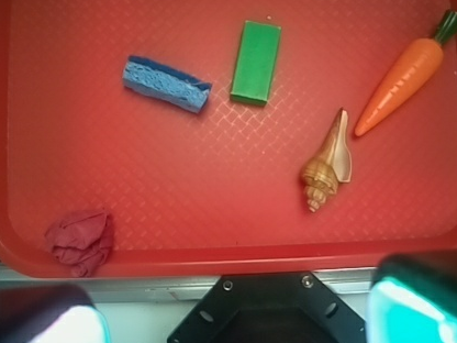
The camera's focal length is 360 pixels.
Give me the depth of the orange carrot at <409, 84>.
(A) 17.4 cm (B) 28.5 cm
(B) 28.5 cm
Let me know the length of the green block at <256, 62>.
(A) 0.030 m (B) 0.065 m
(B) 0.065 m
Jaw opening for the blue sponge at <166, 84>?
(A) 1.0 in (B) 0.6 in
(A) 1.0 in
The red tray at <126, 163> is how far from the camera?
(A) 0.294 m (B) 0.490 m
(A) 0.294 m
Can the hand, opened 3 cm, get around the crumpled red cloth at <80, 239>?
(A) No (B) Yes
(A) No
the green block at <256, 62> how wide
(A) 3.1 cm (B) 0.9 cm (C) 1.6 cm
(A) 3.1 cm
